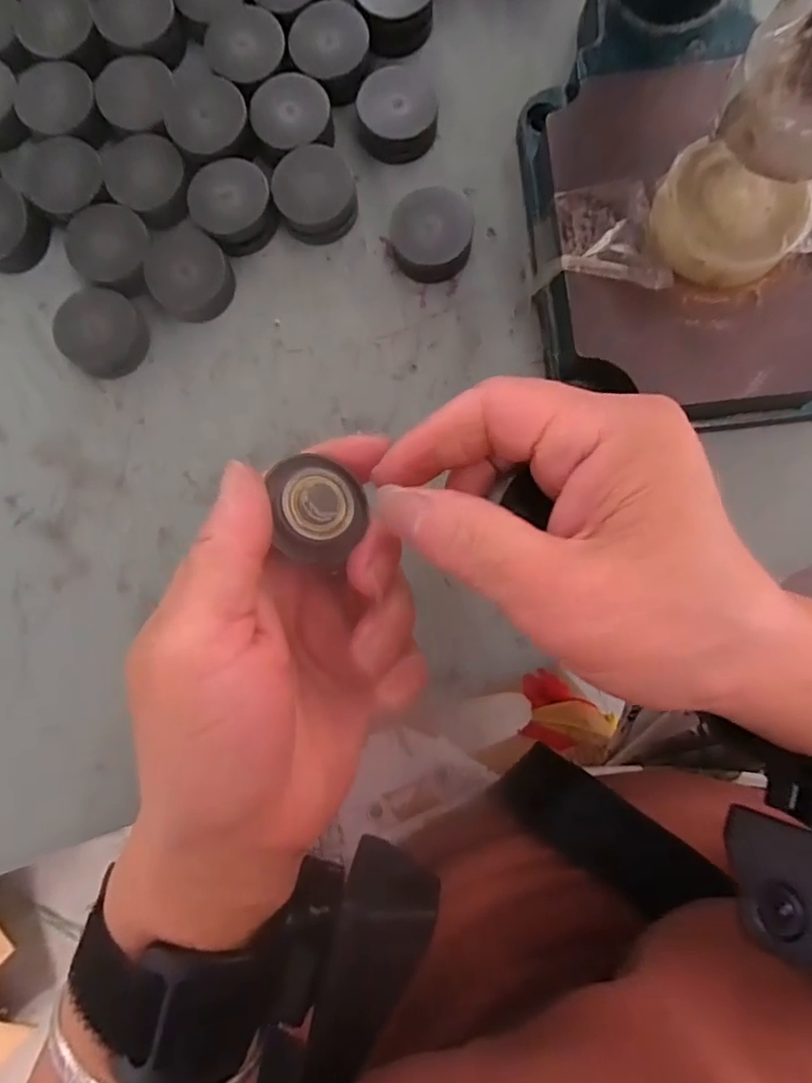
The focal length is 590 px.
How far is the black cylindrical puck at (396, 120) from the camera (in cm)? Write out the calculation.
Opposite edges: (398, 63), (398, 164)
Real size ≈ 4.2 cm
Apparent size = 164 - 63 = 101 px
Depth = focal length × real size / apparent size = 590 × 4.2 / 101 = 24.5 cm
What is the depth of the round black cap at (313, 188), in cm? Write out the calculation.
Opposite edges: (313, 144), (313, 244)
Real size ≈ 4.1 cm
Apparent size = 244 - 144 = 100 px
Depth = focal length × real size / apparent size = 590 × 4.1 / 100 = 24.2 cm
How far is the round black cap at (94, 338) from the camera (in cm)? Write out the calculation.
Opposite edges: (52, 333), (149, 333)
Real size ≈ 4.0 cm
Apparent size = 149 - 52 = 97 px
Depth = focal length × real size / apparent size = 590 × 4.0 / 97 = 24.3 cm
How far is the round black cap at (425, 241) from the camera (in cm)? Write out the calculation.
Opposite edges: (432, 186), (431, 284)
Real size ≈ 4.0 cm
Apparent size = √((432 - 431)² + (284 - 186)²) = 98 px
Depth = focal length × real size / apparent size = 590 × 4.0 / 98 = 24.1 cm
